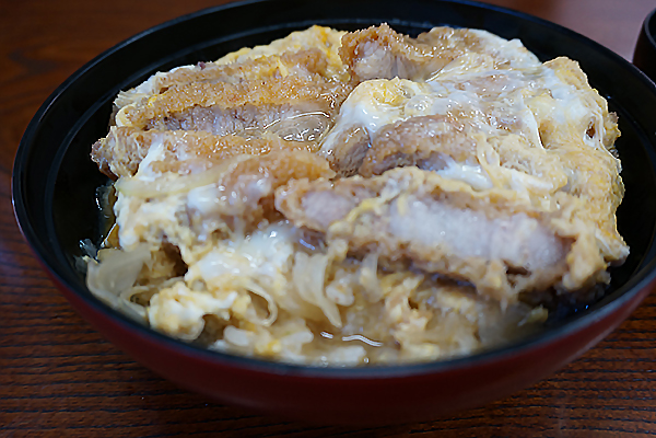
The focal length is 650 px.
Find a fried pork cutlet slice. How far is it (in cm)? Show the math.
Pixel: (453, 230)
Edges: (276, 197), (604, 263)
Size in pixels = √((604 - 276)² + (263 - 197)²) = 335 px
Actual size ≈ 8.3 cm
Distance = focal length × actual size / size in pixels = 650 × 8.3 / 335 = 16.1 cm
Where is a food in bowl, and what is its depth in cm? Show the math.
Pixel: (358, 195)
Edges: (117, 212), (620, 177)
Size in pixels = √((620 - 117)² + (212 - 177)²) = 504 px
Actual size ≈ 13.2 cm
Distance = focal length × actual size / size in pixels = 650 × 13.2 / 504 = 17.0 cm
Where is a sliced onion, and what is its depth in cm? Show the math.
Pixel: (117, 278)
Edges: (115, 250), (121, 311)
Size in pixels = √((121 - 115)² + (311 - 250)²) = 61 px
Actual size ≈ 1.6 cm
Distance = focal length × actual size / size in pixels = 650 × 1.6 / 61 = 17.0 cm
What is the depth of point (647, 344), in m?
0.196
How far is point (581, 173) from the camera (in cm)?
17.3
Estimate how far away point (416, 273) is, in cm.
16.7
